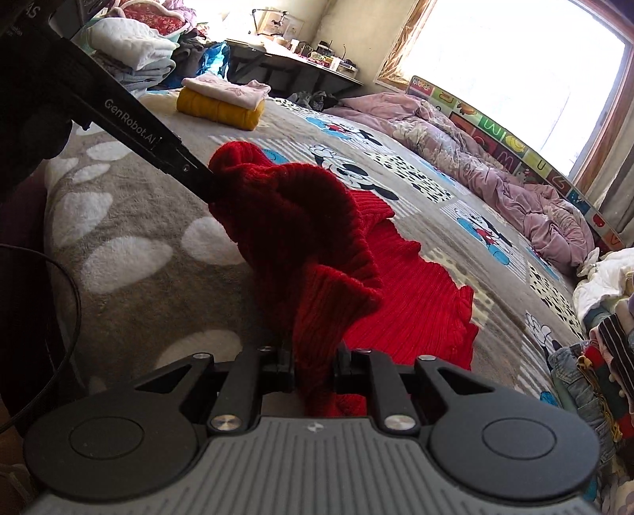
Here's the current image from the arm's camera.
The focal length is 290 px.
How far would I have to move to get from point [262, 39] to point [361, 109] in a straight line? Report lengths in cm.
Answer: approximately 71.4 centimeters
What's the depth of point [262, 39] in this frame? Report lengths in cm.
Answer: approximately 115.3 centimeters
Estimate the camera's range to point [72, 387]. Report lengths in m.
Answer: approximately 0.132 meters
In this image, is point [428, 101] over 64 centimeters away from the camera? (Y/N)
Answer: Y
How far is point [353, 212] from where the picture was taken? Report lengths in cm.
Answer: approximately 13.2 centimeters
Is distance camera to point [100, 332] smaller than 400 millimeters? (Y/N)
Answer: Y
